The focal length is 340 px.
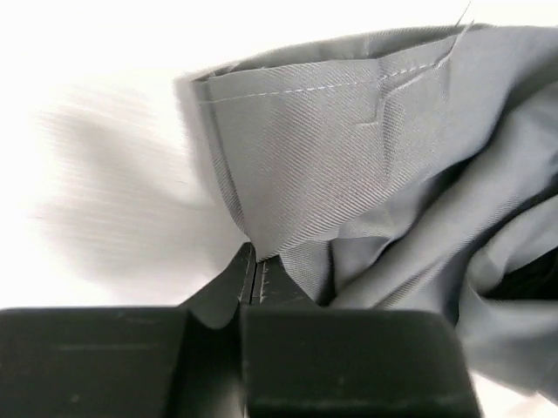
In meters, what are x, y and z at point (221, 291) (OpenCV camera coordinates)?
(-0.014, 0.021, 0.090)

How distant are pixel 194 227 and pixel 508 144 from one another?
0.515 feet

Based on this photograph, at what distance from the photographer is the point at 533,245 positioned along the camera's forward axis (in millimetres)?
202

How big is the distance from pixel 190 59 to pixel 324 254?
10.6 cm

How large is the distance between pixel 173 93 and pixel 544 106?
16.8 cm

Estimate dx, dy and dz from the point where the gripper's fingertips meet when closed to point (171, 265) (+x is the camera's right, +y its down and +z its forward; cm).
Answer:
(-4.5, 1.0, 2.1)

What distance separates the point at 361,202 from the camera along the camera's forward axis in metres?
0.15

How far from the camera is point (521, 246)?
7.89 inches

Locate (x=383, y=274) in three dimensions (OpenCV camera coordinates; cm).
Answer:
(5.7, 3.2, 17.5)

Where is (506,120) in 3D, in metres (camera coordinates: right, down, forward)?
(0.114, -0.045, 0.165)

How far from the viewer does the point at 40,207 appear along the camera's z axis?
13.6 centimetres

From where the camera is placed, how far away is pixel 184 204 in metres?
0.15

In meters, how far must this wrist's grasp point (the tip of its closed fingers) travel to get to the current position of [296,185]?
0.03

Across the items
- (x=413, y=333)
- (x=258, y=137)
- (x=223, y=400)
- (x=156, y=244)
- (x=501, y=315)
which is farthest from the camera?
(x=501, y=315)

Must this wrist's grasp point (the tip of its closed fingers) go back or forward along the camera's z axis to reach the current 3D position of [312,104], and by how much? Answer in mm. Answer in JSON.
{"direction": "back", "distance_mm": 24}

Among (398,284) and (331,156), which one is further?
(398,284)

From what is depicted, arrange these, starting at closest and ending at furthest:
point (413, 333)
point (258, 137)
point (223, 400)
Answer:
point (413, 333), point (223, 400), point (258, 137)

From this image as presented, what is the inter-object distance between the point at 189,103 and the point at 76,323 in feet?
0.37

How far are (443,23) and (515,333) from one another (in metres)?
0.18

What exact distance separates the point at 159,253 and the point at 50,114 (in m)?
0.07

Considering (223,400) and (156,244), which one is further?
(156,244)

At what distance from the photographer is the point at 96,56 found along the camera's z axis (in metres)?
0.12

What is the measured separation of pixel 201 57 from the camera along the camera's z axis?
126mm

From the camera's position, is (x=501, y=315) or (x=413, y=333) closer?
(x=413, y=333)

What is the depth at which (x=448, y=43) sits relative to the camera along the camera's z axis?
0.13 m

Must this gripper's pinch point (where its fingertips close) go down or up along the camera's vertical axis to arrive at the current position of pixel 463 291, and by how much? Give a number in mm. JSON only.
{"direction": "down", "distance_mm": 32}

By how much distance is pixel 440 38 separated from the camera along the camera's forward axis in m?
0.14
